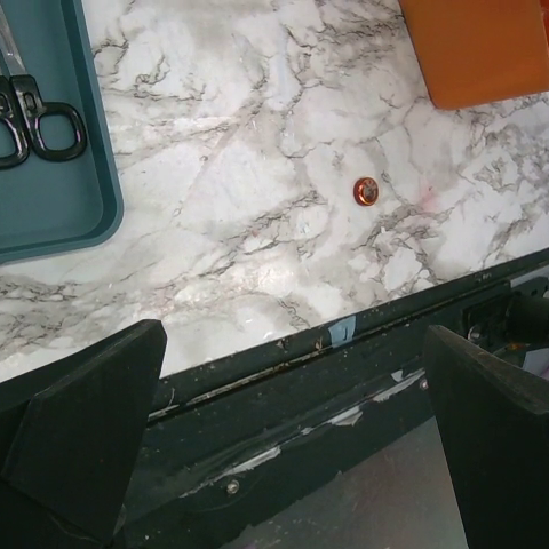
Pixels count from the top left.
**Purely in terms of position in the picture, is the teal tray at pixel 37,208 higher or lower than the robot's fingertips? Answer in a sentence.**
In the picture, the teal tray at pixel 37,208 appears higher than the robot's fingertips.

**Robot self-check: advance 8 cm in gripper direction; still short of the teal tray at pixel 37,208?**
yes

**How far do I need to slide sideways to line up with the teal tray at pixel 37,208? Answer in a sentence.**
Seen from the wrist camera, the teal tray at pixel 37,208 is offset from the fingertips by 152 mm left.

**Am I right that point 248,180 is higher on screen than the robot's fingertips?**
Yes.

